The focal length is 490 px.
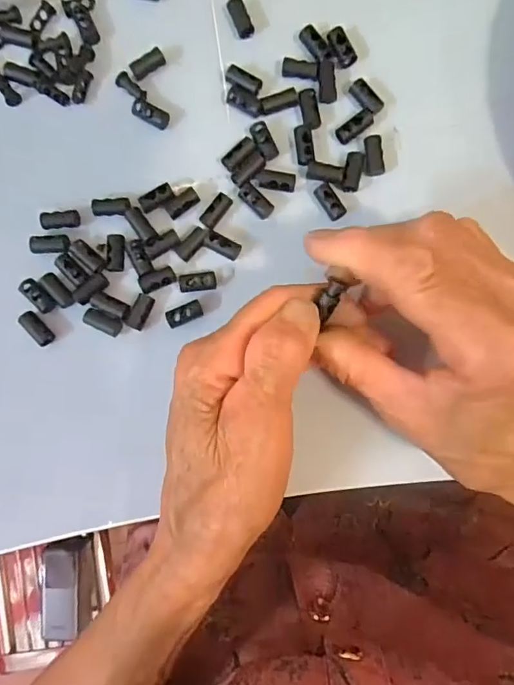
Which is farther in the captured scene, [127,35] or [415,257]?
[127,35]

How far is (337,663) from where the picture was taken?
220 mm

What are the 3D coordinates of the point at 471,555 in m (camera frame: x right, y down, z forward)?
(0.156, 0.155, 0.358)

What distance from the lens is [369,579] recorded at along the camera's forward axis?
301 millimetres

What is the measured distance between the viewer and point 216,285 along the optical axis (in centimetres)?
24.9

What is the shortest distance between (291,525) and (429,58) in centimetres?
31.7

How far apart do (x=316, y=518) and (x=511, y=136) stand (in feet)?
0.940

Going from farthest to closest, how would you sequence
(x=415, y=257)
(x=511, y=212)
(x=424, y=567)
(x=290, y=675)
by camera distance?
(x=424, y=567)
(x=511, y=212)
(x=290, y=675)
(x=415, y=257)

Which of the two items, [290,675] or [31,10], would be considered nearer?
[290,675]

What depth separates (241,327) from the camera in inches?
7.50

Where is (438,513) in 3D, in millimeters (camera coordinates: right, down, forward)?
(140, 132, 379)

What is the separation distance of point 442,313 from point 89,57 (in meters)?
0.223

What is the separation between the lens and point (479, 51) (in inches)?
9.68

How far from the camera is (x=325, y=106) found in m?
0.248

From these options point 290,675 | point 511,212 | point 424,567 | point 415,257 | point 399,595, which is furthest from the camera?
point 424,567

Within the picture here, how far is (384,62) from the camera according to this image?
0.250m

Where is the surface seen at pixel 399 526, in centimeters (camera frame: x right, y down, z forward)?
(10.8, 13.9, 37.2)

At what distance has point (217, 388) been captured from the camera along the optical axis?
18.3 cm

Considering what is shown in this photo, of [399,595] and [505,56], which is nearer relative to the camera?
[505,56]

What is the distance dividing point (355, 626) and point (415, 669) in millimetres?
69

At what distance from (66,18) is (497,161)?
0.233 m

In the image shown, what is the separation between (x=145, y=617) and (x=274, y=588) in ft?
0.471

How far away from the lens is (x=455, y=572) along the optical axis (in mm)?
346
